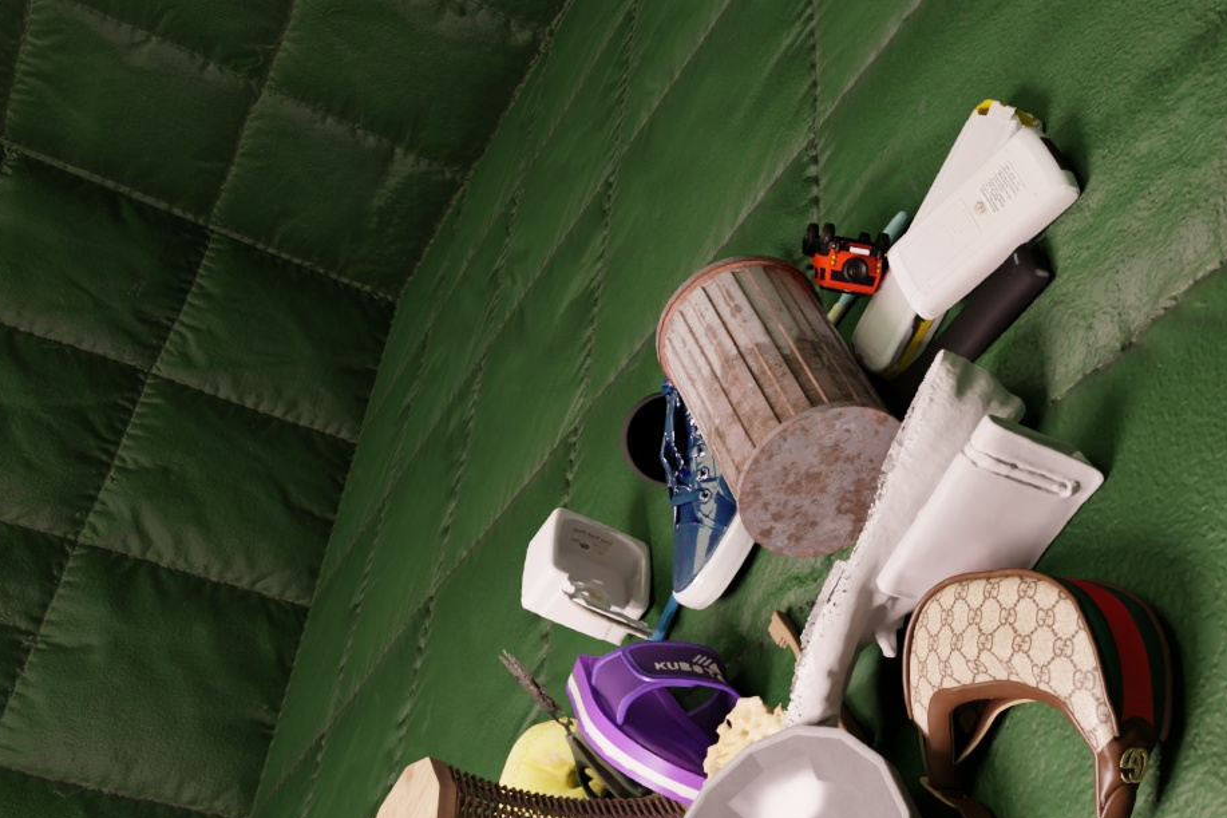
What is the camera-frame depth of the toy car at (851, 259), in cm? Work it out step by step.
Opposite edges: (802, 251), (887, 266)
True span across the line of sight ≈ 6.5 cm
Apparent span = sqrt((887 - 802)^2 + (266 - 251)^2) = 86 px
Focal length ≈ 1230 px
Distance = focal length * true span / apparent span = 1230 * 6.5 / 86 = 93.0 cm
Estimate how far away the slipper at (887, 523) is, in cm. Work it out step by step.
Opposite edges: (990, 375), (784, 724)
True span across the line of sight ≈ 23.9 cm
Apparent span = sqrt((990 - 784)^2 + (724 - 375)^2) = 405 px
Distance = focal length * true span / apparent span = 1230 * 23.9 / 405 = 72.6 cm
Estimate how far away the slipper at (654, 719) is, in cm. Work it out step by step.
Opposite edges: (570, 676), (717, 737)
True span across the line of sight ≈ 11.9 cm
Apparent span = sqrt((717 - 570)^2 + (737 - 676)^2) = 159 px
Distance = focal length * true span / apparent span = 1230 * 11.9 / 159 = 92.1 cm
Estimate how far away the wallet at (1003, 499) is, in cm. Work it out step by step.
Opposite edges: (1035, 432), (912, 605)
True span across the line of sight ≈ 11.5 cm
Apparent span = sqrt((1035 - 912)^2 + (605 - 432)^2) = 212 px
Distance = focal length * true span / apparent span = 1230 * 11.5 / 212 = 66.7 cm
